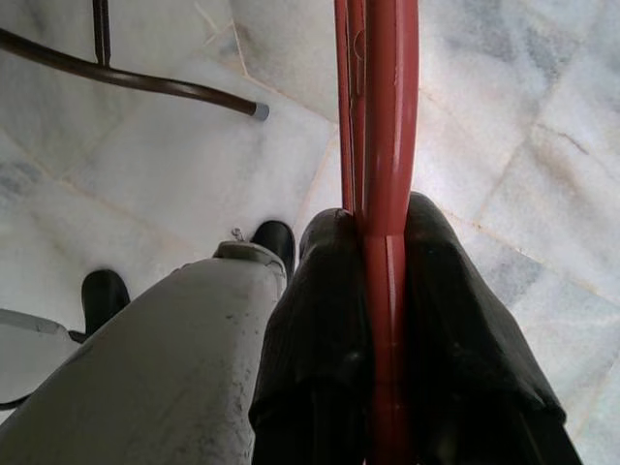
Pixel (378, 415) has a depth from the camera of 6.3 cm.
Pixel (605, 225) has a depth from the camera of 65.4 cm.
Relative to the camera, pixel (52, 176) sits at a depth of 60.8 cm.
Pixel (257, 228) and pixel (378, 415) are 56.5 cm apart.
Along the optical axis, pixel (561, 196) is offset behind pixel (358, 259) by 57.8 cm.
